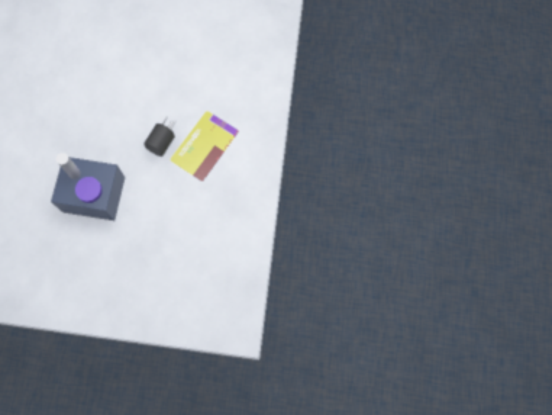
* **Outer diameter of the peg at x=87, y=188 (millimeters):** 29
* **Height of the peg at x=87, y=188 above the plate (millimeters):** 11
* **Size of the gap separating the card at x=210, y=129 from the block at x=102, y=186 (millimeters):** 61
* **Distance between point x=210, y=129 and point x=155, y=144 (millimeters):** 81
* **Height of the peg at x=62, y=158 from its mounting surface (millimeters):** 57
